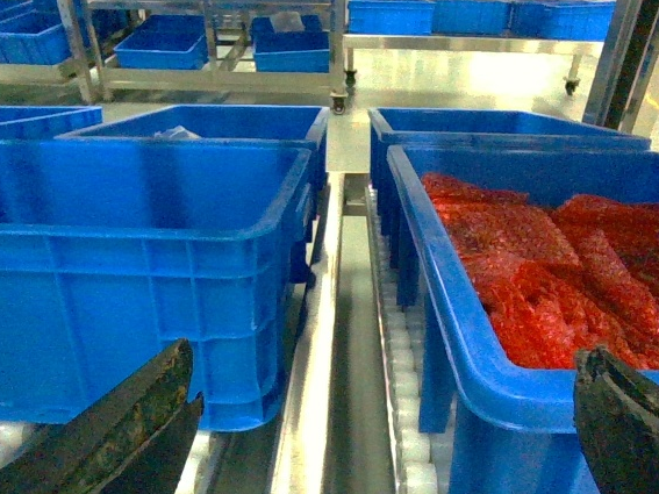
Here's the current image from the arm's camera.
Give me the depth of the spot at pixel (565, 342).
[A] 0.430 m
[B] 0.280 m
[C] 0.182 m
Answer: B
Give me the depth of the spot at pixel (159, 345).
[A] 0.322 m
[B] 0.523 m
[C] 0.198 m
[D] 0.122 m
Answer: A
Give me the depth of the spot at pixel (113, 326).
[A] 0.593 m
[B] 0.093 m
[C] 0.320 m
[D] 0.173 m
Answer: C
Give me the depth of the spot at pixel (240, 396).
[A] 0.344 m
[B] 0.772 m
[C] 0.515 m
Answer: A
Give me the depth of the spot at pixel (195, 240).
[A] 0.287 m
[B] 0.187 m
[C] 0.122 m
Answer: A
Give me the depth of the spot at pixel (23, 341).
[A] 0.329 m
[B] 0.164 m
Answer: A
